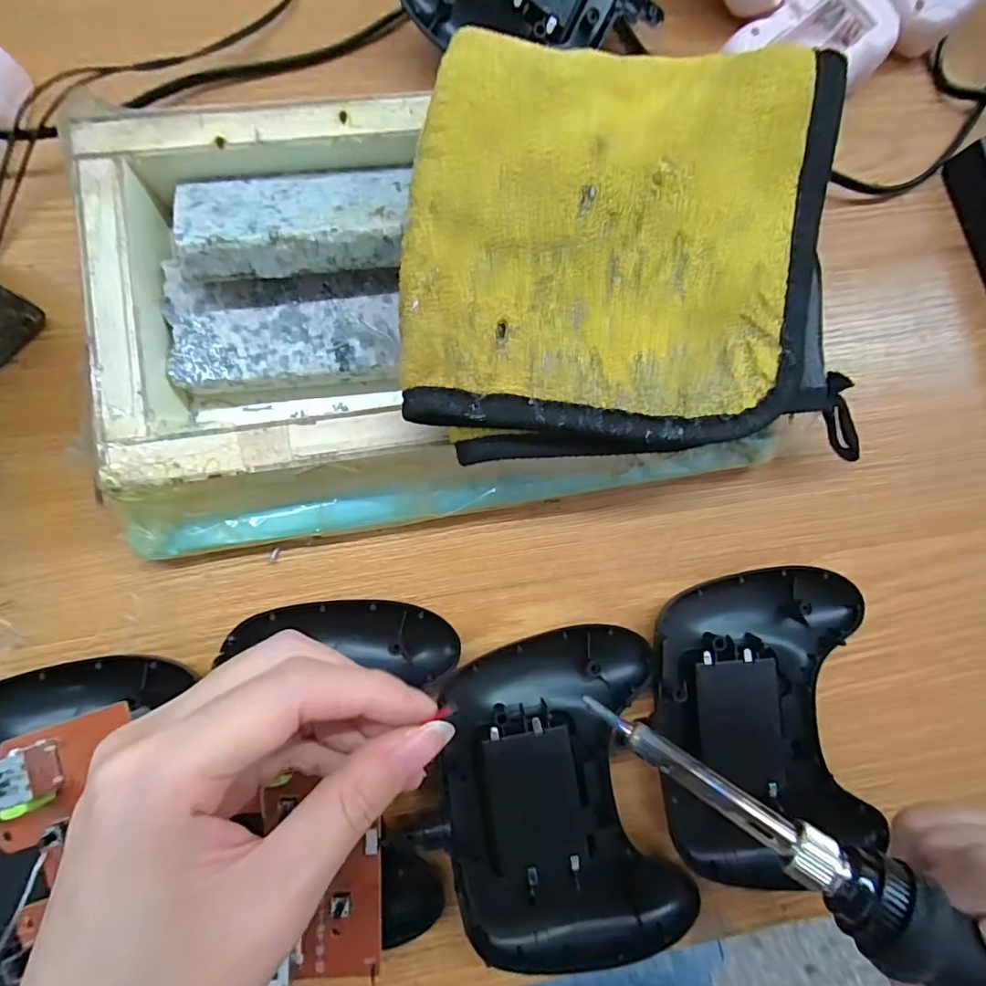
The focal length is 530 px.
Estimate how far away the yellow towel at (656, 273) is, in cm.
18.1
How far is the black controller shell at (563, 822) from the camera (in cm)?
21.2
